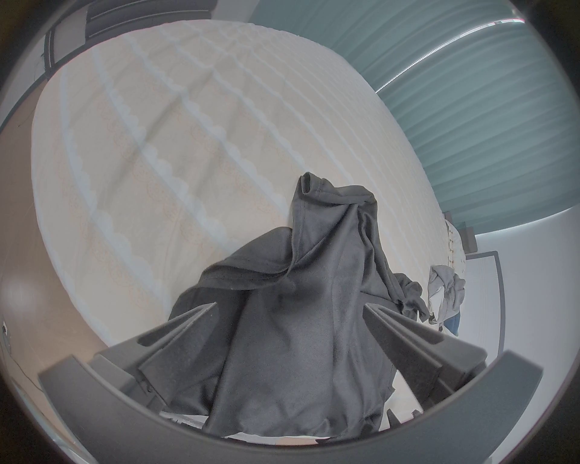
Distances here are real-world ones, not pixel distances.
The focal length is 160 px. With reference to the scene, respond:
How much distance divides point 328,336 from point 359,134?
1.455ft

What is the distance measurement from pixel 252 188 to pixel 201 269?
0.099m

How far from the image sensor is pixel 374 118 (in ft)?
1.570

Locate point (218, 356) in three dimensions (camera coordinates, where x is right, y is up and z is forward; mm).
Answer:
(-64, -111, 110)

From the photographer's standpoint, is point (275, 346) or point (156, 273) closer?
point (156, 273)

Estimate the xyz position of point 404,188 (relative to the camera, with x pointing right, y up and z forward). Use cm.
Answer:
(39.2, 14.7, 44.9)

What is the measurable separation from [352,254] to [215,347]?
20.7 centimetres

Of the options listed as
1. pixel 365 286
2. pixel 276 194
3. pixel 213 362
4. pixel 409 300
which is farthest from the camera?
pixel 409 300

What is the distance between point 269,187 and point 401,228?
0.364m

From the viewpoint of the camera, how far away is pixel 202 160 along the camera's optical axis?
0.473 feet

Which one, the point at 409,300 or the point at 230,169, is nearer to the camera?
the point at 230,169

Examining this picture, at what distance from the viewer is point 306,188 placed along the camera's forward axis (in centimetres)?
19.3

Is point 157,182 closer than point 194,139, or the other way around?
point 157,182

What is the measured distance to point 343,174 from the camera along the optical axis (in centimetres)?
26.2

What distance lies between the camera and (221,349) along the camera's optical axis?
11.3 cm

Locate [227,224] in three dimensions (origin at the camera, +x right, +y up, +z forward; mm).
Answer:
(-60, 7, 149)

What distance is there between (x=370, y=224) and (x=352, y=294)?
0.405ft

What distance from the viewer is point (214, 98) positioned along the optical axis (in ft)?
0.527

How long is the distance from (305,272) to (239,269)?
7.0cm

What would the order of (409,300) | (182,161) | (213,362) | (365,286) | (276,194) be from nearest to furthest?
(213,362) < (182,161) < (276,194) < (365,286) < (409,300)

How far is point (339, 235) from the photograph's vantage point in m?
0.189

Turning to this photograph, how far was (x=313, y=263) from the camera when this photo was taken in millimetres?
170

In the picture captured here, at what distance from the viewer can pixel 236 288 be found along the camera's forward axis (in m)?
0.124
